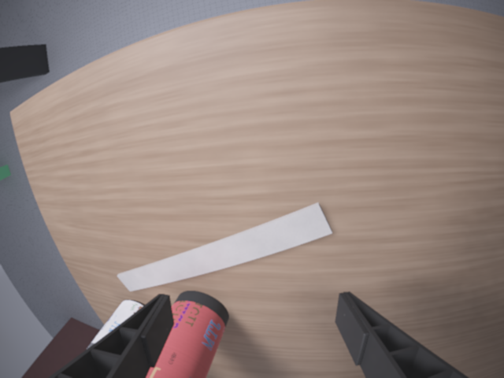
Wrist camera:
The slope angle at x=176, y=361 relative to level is 90°.
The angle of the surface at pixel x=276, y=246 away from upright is 90°.
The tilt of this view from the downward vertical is 27°.
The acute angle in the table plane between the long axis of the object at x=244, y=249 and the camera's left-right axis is 30°.
